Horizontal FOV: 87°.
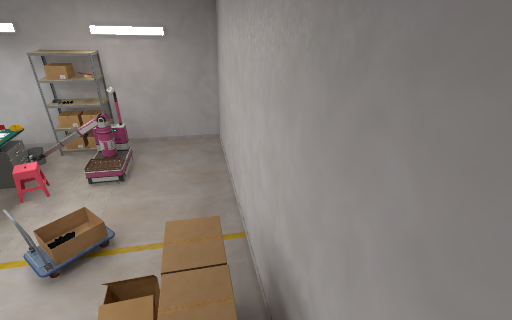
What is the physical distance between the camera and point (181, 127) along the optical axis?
576.2cm

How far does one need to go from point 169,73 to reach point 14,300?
13.313ft

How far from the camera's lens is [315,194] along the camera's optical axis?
4.183ft

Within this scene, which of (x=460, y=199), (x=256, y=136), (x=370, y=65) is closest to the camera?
(x=460, y=199)

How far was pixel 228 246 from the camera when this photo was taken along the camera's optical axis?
3.197 m

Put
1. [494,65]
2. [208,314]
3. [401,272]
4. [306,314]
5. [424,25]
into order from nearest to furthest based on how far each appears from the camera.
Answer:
[494,65]
[424,25]
[401,272]
[208,314]
[306,314]

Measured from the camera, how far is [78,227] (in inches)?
125.07

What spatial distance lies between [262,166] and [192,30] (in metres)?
3.819

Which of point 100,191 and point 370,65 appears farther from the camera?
point 100,191

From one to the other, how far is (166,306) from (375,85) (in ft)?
4.726

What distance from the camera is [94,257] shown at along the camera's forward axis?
2.989 meters

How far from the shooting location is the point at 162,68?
5.150m

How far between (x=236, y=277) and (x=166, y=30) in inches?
170.93

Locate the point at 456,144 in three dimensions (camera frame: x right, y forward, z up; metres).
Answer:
(0.418, 0.565, 0.032)

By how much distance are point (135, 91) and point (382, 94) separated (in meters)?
5.330

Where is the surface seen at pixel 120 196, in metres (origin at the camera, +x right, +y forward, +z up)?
(-1.999, 3.994, -0.538)

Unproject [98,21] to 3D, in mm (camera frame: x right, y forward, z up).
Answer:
(-2672, 4594, 2350)

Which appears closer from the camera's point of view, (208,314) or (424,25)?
(424,25)

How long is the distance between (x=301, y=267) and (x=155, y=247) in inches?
86.13

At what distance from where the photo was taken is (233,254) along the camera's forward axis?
10.145ft

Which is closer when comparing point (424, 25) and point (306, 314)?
point (424, 25)

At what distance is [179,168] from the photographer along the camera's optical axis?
4.777 meters

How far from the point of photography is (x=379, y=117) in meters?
0.794
